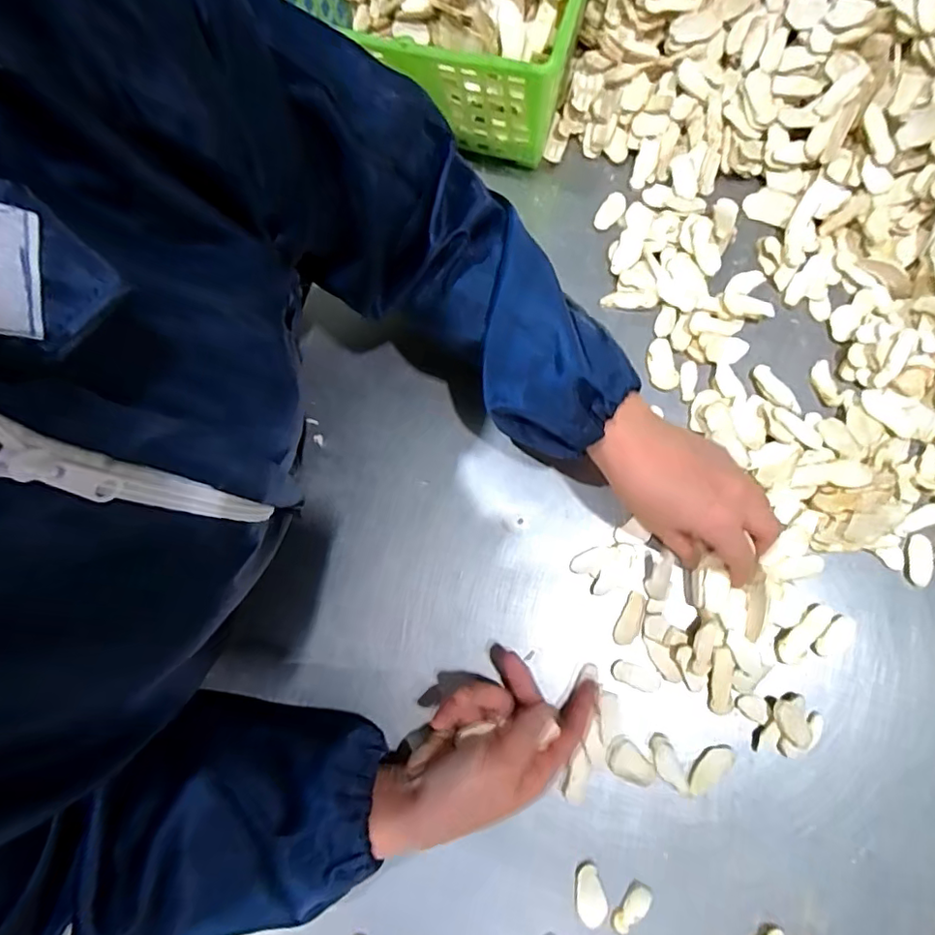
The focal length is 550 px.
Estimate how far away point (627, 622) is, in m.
0.405
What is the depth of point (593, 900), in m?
0.380
